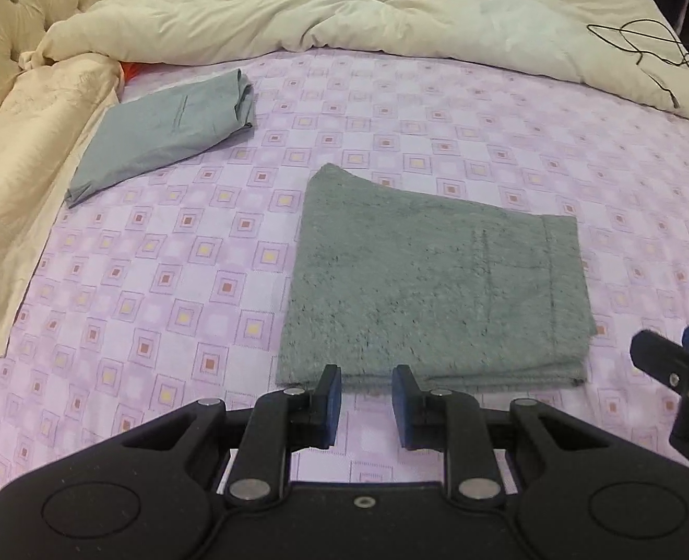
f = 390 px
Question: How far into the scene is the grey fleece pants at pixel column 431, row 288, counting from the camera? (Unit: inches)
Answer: 13.1 in.

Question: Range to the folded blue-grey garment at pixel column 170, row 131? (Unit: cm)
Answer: 47.6 cm.

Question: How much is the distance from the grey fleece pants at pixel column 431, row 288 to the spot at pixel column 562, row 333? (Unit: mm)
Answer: 124 mm.

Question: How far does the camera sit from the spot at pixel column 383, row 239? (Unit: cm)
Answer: 36.7 cm.

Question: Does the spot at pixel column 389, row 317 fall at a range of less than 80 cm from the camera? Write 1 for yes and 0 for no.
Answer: 1

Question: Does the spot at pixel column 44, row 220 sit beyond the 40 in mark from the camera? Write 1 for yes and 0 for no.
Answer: 0

